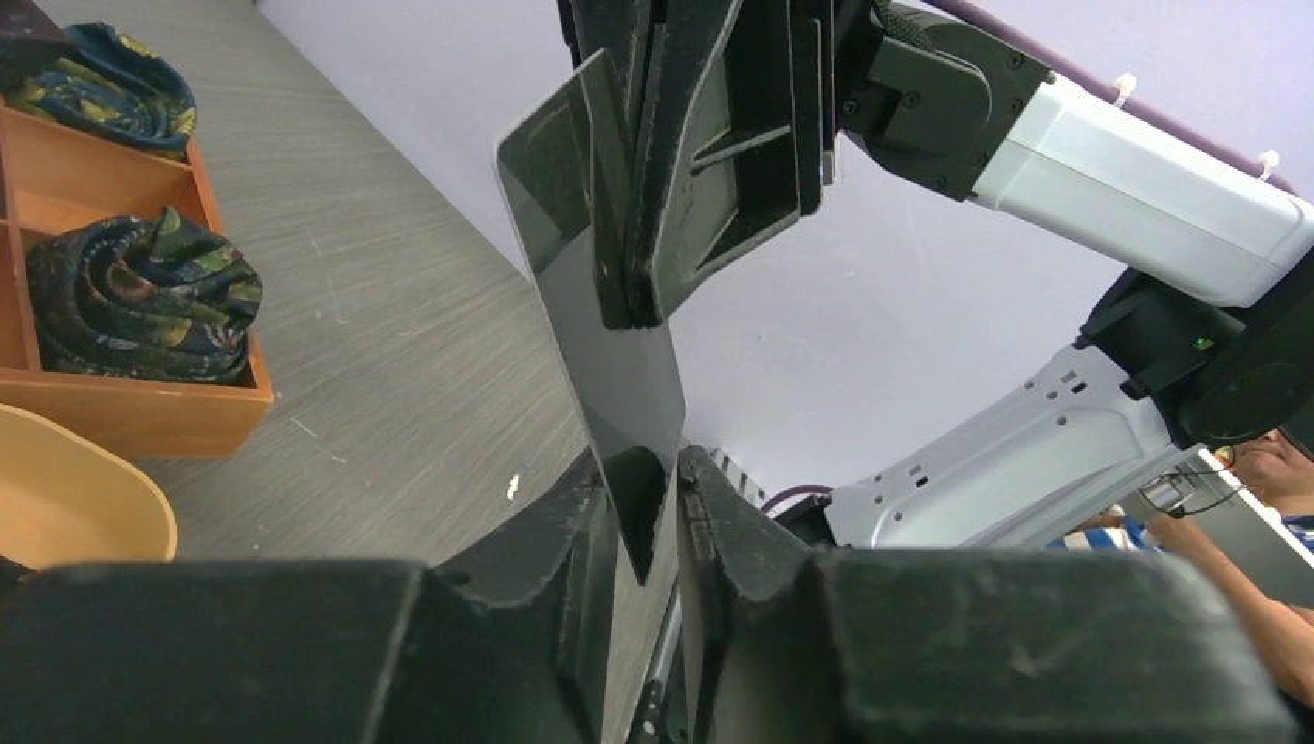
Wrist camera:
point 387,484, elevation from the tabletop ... 0 cm
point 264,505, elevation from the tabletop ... 0 cm
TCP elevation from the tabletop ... 23 cm
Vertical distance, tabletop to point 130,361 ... 5 cm
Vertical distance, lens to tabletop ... 30 cm
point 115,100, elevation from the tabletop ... 6 cm
